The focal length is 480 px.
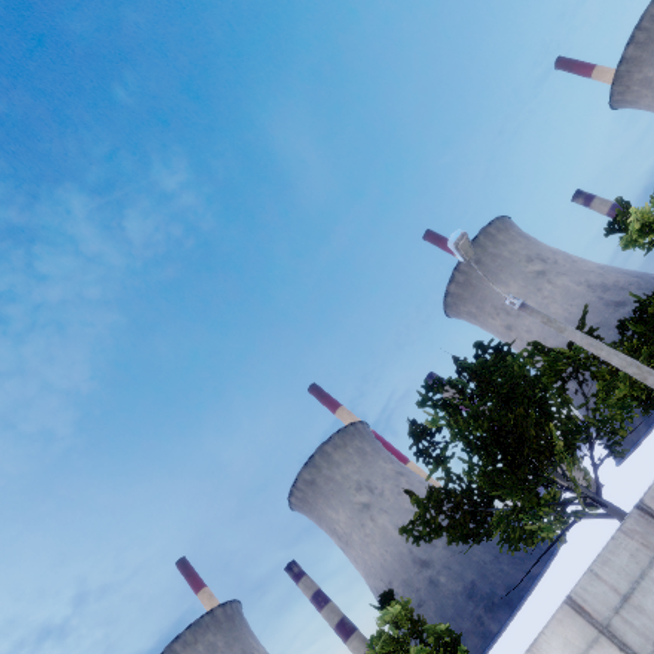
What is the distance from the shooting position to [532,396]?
659 inches

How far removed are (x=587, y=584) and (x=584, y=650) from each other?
4.67 ft

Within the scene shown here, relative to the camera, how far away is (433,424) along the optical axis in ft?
53.4

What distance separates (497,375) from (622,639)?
7.93 m

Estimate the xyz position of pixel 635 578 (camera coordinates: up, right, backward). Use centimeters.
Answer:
(-593, 729, -1060)

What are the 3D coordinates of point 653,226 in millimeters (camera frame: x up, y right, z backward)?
(3226, 10728, -15255)

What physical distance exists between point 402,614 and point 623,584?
28.3 feet

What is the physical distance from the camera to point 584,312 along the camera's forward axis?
14.8m

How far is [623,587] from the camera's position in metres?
10.6

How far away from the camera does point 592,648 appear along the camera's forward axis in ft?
34.4

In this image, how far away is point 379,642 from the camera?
16.1 m

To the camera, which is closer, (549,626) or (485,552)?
(549,626)

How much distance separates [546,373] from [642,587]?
20.9 ft

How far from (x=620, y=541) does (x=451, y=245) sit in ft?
26.9

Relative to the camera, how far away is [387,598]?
17710 millimetres

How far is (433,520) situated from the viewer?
16546 millimetres

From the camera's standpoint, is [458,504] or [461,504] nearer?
[458,504]

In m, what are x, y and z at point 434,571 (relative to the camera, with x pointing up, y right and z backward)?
(-40.98, 18.41, -76.79)

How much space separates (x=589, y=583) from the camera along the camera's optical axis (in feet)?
35.9

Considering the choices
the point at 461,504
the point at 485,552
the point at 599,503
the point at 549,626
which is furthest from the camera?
the point at 485,552

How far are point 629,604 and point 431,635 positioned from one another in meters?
8.48

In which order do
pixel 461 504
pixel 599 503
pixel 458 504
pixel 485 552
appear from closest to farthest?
pixel 599 503 → pixel 458 504 → pixel 461 504 → pixel 485 552
